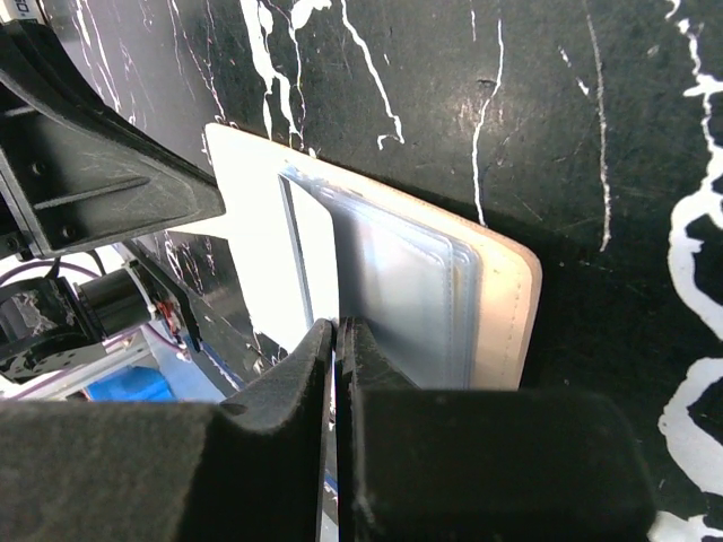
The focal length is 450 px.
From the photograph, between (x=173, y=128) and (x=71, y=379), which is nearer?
(x=173, y=128)

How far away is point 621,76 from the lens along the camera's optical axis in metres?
0.072

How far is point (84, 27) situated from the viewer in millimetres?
284

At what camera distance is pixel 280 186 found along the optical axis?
0.524 ft

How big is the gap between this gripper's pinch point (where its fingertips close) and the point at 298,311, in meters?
0.039

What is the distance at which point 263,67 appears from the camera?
5.83 inches

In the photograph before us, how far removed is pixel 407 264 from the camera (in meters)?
0.121

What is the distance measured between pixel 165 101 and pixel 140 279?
26.1cm

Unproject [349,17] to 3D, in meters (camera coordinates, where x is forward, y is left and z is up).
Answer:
(0.111, 0.003, 0.065)

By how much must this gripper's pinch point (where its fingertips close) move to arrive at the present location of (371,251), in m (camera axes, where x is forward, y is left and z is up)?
(-0.018, -0.011, 0.024)

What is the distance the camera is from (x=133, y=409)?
33 mm

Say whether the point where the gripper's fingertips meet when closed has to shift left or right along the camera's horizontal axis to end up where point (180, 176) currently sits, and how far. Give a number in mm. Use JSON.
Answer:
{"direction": "left", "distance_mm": 75}

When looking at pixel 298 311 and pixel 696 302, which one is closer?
pixel 696 302

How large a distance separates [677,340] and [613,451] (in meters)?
0.065

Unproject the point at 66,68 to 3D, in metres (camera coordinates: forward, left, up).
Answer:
(0.206, 0.139, 0.097)

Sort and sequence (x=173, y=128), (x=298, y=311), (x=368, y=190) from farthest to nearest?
(x=173, y=128) → (x=298, y=311) → (x=368, y=190)

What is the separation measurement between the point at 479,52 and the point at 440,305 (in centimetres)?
6.1

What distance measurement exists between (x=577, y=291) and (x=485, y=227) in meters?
0.025

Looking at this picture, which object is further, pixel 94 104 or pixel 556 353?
pixel 94 104

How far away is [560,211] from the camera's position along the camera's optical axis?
90 mm

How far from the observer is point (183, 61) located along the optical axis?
0.192m

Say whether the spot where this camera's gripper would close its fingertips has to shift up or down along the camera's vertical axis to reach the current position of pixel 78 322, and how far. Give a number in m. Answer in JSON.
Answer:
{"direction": "down", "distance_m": 0.026}

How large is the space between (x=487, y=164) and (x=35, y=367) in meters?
0.439

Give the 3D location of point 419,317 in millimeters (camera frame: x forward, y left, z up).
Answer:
(128, -16, -12)

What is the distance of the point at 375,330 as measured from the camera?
0.488ft

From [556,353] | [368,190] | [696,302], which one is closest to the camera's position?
[696,302]

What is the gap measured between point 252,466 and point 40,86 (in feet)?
0.681
